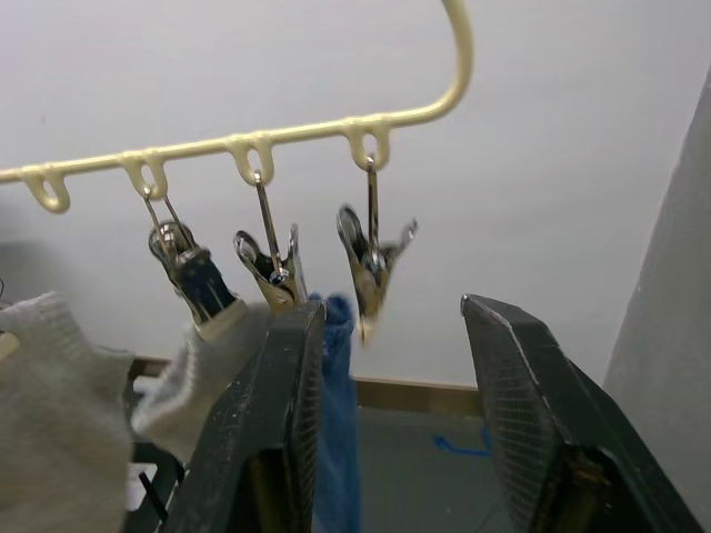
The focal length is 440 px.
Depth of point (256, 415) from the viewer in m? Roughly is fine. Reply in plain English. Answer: Close to 0.06 m.
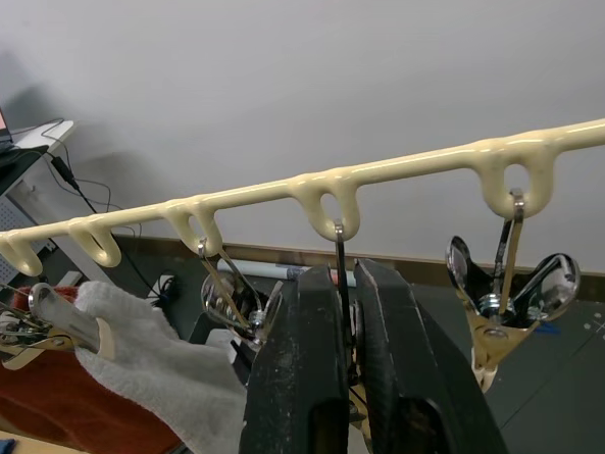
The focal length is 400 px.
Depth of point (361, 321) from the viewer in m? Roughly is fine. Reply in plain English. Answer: Close to 0.08 m.
